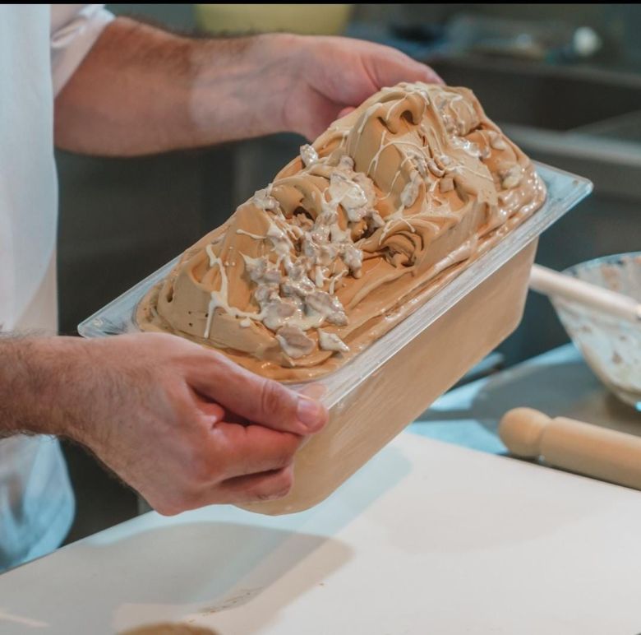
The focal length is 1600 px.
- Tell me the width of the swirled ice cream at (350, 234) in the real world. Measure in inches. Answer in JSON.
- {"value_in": 5.3}
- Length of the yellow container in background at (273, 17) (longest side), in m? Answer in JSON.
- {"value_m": 0.205}
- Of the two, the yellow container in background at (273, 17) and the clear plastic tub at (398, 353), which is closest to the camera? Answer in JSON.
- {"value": "clear plastic tub"}
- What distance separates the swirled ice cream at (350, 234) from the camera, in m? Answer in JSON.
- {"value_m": 1.104}
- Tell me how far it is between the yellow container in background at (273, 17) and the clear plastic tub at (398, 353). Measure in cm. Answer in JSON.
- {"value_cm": 112.8}
